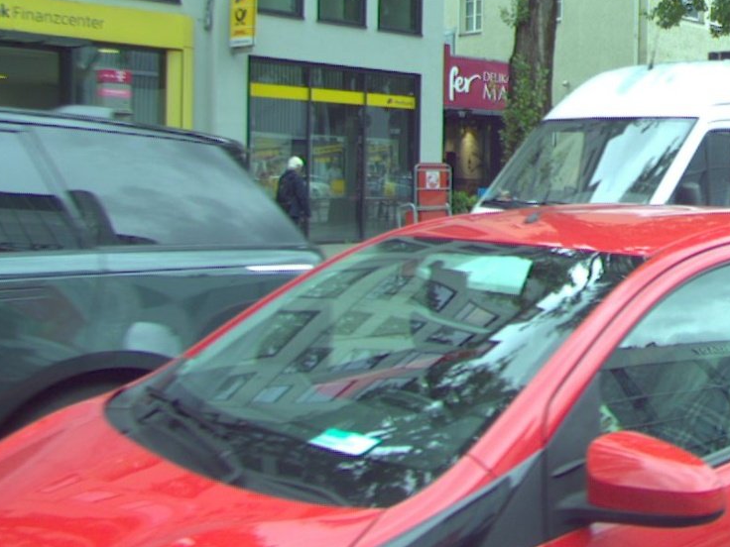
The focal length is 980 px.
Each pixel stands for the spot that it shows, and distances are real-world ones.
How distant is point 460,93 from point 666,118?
17.6 m

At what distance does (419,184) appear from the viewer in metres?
13.4

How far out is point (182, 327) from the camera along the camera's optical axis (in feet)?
13.0

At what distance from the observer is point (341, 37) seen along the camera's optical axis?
1998 cm

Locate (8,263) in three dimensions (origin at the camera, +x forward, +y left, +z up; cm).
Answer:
(369, 121, 5)

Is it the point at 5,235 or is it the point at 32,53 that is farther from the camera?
the point at 32,53

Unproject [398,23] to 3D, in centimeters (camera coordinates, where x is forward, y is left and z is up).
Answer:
(2229, -78, 548)

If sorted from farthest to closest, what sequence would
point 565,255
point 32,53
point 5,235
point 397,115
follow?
1. point 397,115
2. point 32,53
3. point 5,235
4. point 565,255

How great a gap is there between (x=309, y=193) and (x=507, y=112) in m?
8.45

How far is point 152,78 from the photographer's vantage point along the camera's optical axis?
20243mm

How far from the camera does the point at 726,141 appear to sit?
22.2 feet

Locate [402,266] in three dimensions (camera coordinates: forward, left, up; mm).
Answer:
(3051, -120, 22)

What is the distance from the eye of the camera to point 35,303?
369 centimetres

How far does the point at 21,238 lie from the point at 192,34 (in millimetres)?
15549

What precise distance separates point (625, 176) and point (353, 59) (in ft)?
43.0

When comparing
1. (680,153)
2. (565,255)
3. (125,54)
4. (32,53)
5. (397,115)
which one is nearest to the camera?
(565,255)

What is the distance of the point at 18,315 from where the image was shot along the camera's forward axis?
369cm

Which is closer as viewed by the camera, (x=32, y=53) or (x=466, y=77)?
(x=32, y=53)

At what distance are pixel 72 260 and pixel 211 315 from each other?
539mm

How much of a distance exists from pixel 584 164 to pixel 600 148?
0.63 ft

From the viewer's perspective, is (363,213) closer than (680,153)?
No

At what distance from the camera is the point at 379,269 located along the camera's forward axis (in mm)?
2994

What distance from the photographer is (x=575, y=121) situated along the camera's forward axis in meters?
7.31
